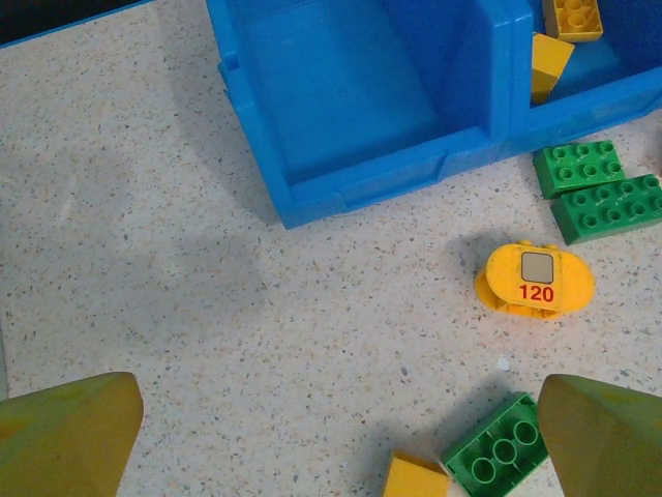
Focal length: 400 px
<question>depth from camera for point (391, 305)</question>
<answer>0.278 m.</answer>
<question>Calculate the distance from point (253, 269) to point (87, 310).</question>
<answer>0.129 m.</answer>
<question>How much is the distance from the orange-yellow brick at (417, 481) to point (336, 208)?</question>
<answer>0.168 m.</answer>
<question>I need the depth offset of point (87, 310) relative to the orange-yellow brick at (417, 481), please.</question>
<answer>0.083 m.</answer>
